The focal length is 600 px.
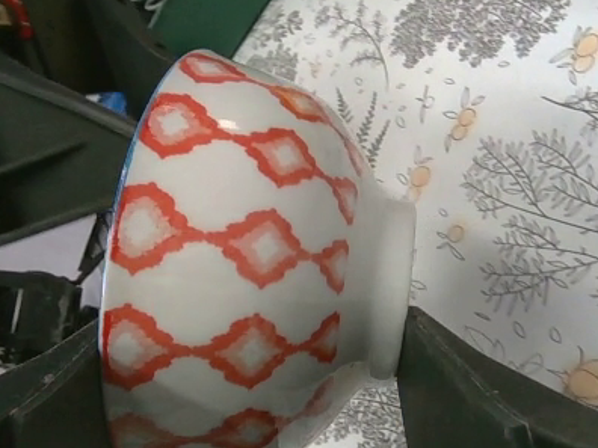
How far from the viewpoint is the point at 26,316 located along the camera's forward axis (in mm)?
469

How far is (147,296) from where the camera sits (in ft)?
0.356

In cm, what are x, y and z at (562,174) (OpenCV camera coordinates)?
(10.3, -1.9, 23.8)

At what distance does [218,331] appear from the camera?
0.111 meters

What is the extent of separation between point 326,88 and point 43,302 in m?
0.290

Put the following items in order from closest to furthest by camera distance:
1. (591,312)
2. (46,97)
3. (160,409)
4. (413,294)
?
(160,409) → (46,97) → (591,312) → (413,294)

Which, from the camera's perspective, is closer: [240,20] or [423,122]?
[423,122]

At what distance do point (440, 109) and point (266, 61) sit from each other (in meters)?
0.232

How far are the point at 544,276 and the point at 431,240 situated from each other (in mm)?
65

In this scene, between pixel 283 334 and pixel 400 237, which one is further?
pixel 400 237

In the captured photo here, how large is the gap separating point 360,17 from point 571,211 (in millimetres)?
221

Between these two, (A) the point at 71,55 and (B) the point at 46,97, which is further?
(A) the point at 71,55

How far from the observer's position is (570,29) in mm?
254

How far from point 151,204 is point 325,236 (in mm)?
35

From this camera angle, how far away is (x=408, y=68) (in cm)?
33.8

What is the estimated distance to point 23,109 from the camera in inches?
7.48

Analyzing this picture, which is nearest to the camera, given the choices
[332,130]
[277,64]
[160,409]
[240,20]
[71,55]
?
[160,409]

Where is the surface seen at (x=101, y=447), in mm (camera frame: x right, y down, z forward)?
(-38, 43, 111)

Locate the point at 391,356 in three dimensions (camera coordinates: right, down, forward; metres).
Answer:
(0.021, 0.030, 0.134)

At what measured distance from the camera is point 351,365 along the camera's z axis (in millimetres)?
131

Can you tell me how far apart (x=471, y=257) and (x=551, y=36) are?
0.101m

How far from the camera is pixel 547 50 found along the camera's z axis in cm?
26.2

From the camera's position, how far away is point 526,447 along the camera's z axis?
0.072 meters
